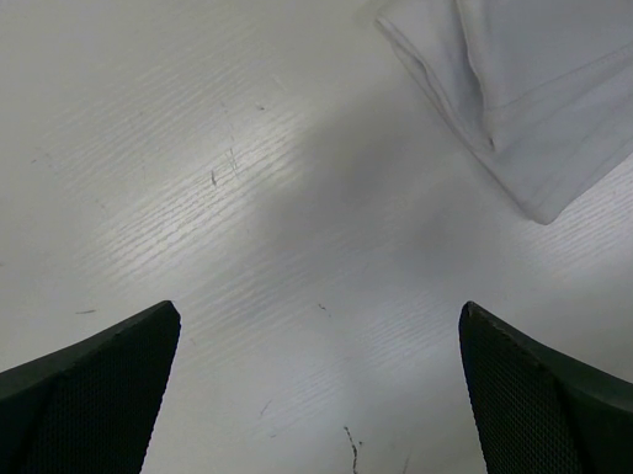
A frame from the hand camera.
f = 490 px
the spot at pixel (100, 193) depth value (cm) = 29.0
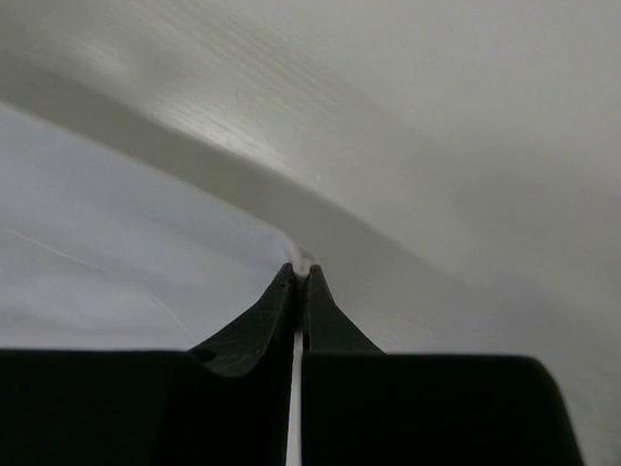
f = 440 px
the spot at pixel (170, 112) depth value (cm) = 24.5
